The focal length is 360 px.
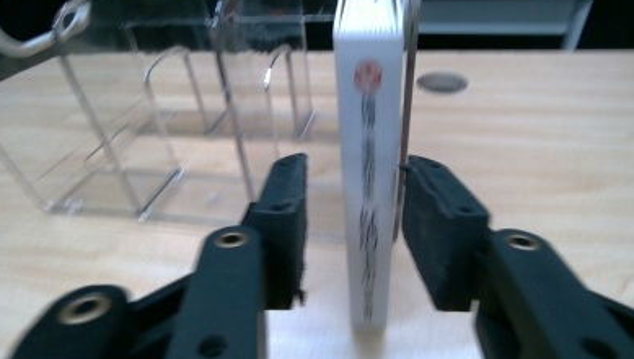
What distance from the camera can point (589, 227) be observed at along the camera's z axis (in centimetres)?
19.4

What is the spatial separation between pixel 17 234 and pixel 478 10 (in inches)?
72.47

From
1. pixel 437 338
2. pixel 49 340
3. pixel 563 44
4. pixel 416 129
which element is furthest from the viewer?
pixel 563 44

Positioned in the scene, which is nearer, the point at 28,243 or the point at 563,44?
the point at 28,243

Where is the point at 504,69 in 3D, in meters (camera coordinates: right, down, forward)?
(0.196, -0.115, 0.360)

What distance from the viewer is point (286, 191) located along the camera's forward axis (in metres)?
0.084

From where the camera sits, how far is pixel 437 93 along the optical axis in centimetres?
33.2

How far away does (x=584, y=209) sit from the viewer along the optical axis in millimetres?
204

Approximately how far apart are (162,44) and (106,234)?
128 millimetres

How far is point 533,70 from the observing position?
0.352 metres

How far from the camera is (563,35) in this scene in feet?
5.073

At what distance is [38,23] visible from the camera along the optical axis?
23.2 centimetres

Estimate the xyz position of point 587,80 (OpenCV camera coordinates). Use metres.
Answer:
(0.258, -0.094, 0.326)

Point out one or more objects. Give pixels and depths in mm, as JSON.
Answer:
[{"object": "upright white book", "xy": [372, 181], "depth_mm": 92}]

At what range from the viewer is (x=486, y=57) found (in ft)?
1.266

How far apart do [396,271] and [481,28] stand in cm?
174.3

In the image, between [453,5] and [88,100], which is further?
[453,5]

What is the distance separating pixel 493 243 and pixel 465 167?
7.52 inches
